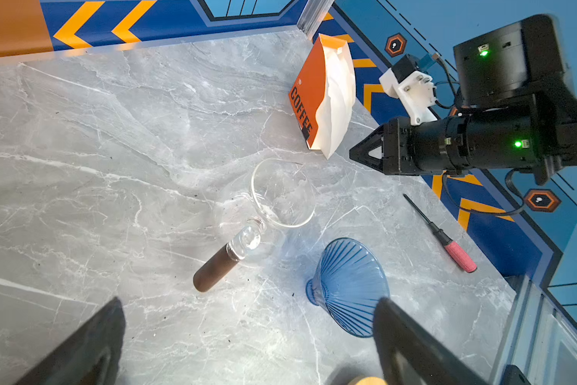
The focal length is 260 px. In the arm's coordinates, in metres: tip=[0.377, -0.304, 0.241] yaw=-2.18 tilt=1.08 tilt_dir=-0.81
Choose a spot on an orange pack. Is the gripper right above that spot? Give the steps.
Orange pack: pixel (306, 101)
Going straight down, the gripper lands at: (172, 337)
Offset right in the image ≈ 0.177 m
Offset up in the image ≈ 0.337 m
Image right, in the arm's axes = (cos(yaw), sin(yaw)) = (cos(-2.18), sin(-2.18)) = (-0.572, -0.820)
Image up, in the arm's axes = (-sin(yaw), cos(yaw)) = (0.820, -0.572)
Move = offset right · image right + offset up · image up = 0.177 · (-0.572, -0.820) + 0.337 · (0.820, -0.572) = (0.175, -0.338) m
New position = tip + move = (0.377, -0.304) + (0.175, -0.338) = (0.552, -0.642) m
Distance to move = √(0.175² + (-0.338)²) = 0.381 m
Lined up (within 0.02 m)? 0.381 ≥ 0.02, so no
